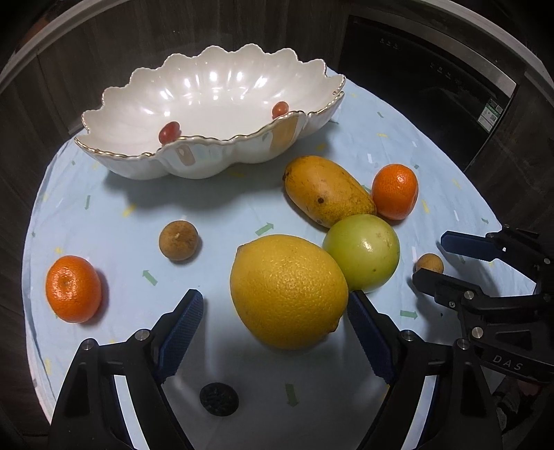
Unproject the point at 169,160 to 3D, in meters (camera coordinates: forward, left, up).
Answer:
(0.108, 0.062, 0.044)

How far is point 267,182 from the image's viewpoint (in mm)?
173

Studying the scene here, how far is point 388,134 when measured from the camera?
0.740 ft

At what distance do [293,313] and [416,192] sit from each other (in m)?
0.136

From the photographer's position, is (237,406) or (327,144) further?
(327,144)

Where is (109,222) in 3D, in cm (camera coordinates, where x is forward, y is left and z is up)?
(14.4, 14.3, 1.2)

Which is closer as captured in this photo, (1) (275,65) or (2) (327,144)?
(2) (327,144)

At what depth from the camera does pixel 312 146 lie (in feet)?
0.657

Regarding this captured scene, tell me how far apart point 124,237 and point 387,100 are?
759 mm

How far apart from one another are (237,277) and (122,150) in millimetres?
183

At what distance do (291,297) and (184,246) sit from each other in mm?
78

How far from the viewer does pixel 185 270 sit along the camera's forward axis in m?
0.132

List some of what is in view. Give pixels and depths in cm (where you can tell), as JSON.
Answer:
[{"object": "black appliance", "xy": [433, 87]}, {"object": "mango", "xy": [325, 190], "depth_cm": 13.4}, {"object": "green round fruit", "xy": [362, 253], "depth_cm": 10.1}, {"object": "mandarin", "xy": [395, 191], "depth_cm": 13.4}, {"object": "big yellow lemon", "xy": [287, 291], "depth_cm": 8.1}, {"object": "white scalloped bowl", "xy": [242, 152], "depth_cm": 12.8}]

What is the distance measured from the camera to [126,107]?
0.183 metres

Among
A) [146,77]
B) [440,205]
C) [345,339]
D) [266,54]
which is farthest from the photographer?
[266,54]

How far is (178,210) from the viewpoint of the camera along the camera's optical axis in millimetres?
155

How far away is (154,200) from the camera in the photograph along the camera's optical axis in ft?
0.517

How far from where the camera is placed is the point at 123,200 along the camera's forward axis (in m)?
0.155
